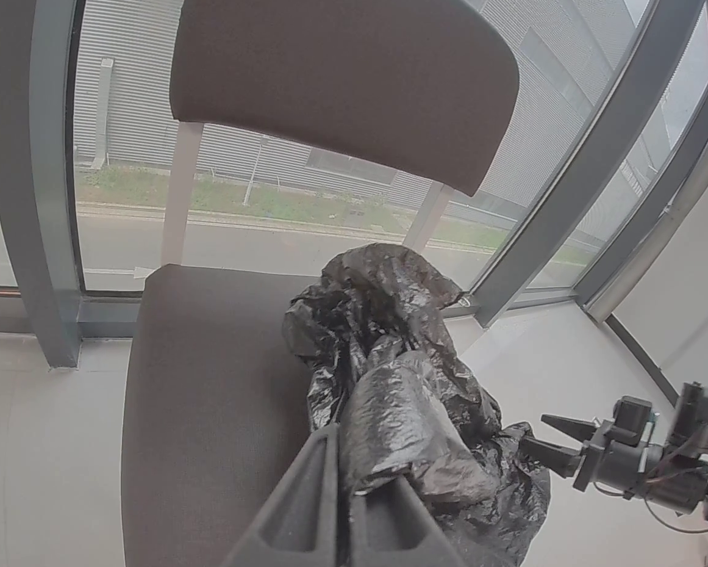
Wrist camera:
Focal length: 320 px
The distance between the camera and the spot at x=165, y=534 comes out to 13.0 cm.
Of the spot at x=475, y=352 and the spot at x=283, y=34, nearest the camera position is the spot at x=283, y=34.
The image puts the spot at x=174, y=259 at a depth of 33.3 cm.
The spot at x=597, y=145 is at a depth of 85.7 cm.
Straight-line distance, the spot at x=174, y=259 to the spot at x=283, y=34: 26.4 cm.
